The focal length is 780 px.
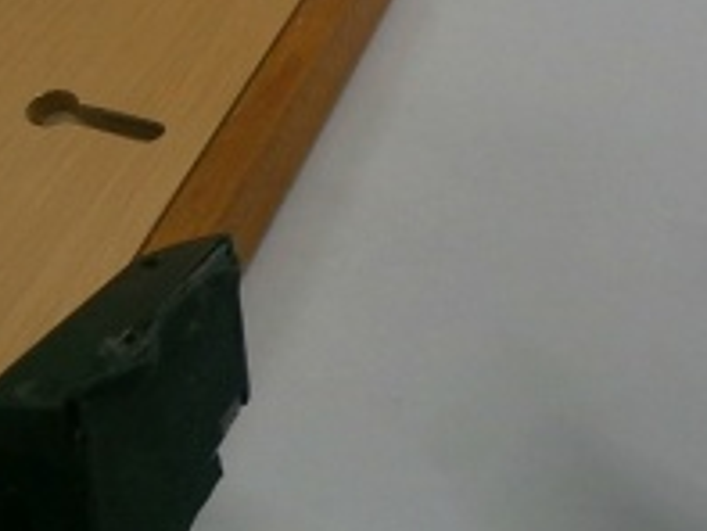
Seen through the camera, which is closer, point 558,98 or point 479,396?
point 479,396

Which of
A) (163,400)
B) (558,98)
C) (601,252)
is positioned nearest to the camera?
(163,400)

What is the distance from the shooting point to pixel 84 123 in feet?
0.52

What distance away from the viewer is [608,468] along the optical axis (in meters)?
0.13

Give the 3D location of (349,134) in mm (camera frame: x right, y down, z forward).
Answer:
(0, -30, 180)

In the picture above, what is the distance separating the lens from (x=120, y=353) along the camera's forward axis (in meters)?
0.07

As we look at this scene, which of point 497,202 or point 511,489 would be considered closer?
point 511,489

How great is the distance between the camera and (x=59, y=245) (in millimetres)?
145

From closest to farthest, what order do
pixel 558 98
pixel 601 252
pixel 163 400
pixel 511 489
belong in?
1. pixel 163 400
2. pixel 511 489
3. pixel 601 252
4. pixel 558 98

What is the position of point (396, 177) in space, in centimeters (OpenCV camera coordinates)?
(1.0, -1.9, 17.1)

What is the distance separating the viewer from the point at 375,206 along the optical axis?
0.552 ft

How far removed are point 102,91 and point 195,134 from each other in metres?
0.02

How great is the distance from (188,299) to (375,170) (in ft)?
0.31

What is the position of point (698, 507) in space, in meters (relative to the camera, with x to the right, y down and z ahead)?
(0.058, 0.041, 0.126)

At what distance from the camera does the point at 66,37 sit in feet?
0.57

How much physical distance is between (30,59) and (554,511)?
13.6cm

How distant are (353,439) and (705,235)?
0.08 meters

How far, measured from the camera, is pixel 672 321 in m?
0.14

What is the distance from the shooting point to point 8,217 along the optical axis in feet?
0.49

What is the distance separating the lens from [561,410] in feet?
0.46

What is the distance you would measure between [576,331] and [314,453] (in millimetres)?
53

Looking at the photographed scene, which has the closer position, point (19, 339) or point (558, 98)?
point (19, 339)

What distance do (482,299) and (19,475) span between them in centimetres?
9.9
